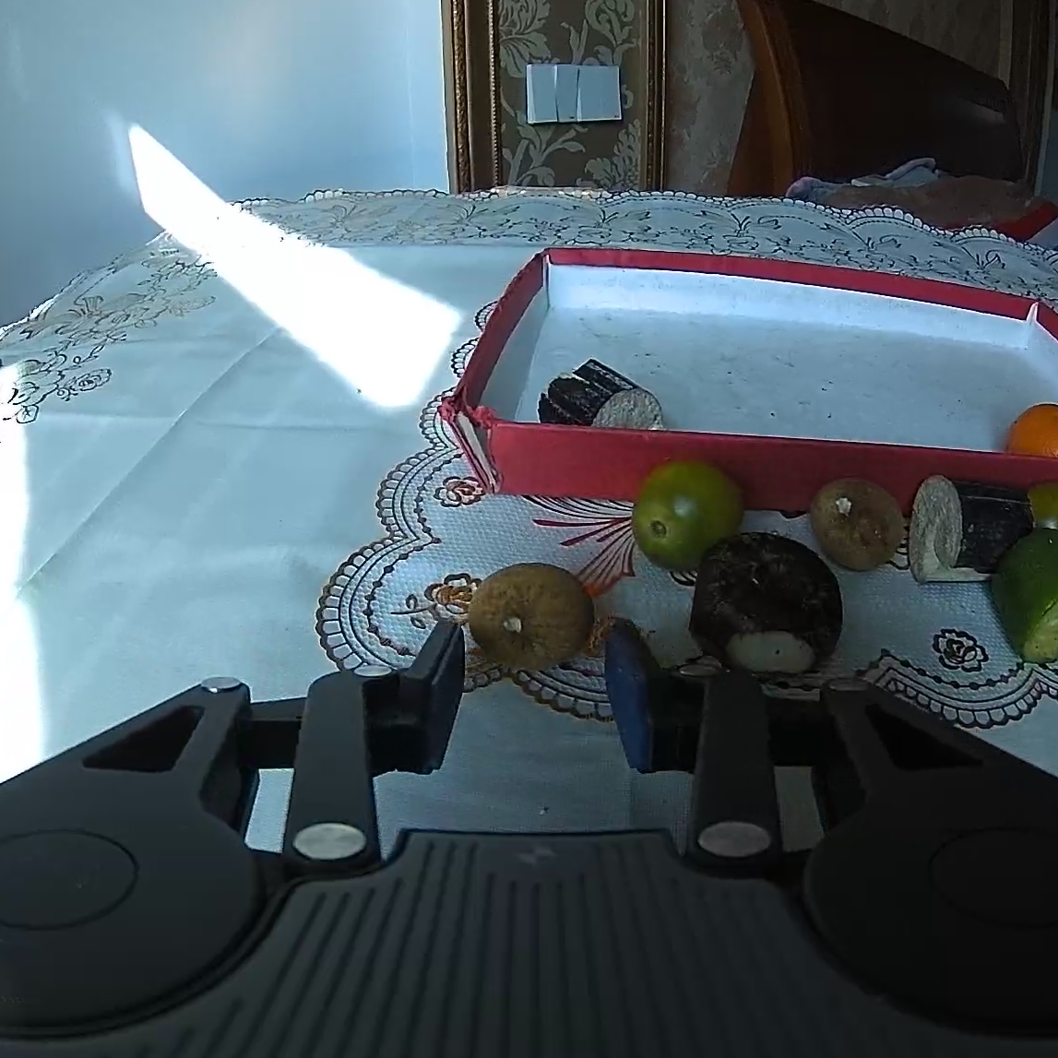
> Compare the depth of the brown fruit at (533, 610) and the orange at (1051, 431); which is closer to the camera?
the brown fruit
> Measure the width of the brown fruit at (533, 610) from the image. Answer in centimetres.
3.0 centimetres
